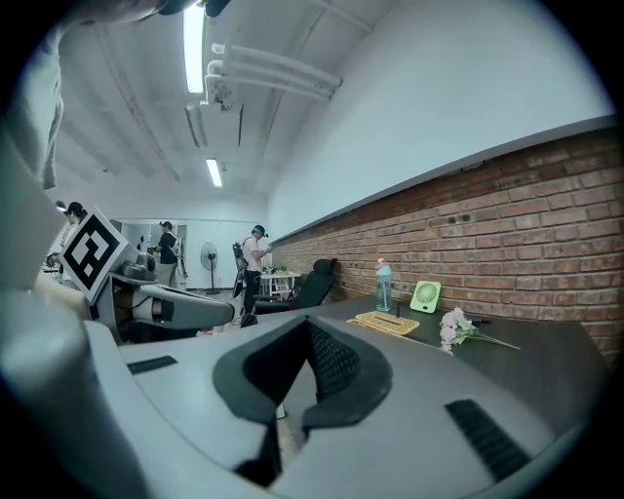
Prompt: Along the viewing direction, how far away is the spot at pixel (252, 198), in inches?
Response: 176.8 in

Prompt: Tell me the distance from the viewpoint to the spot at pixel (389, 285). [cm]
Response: 70.5 cm

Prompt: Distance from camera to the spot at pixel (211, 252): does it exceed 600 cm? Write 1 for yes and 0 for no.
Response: 0

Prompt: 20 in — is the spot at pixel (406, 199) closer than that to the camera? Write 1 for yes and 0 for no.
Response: 0

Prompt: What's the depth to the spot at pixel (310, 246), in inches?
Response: 81.0 in

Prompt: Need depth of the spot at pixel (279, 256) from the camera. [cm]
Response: 373.9 cm

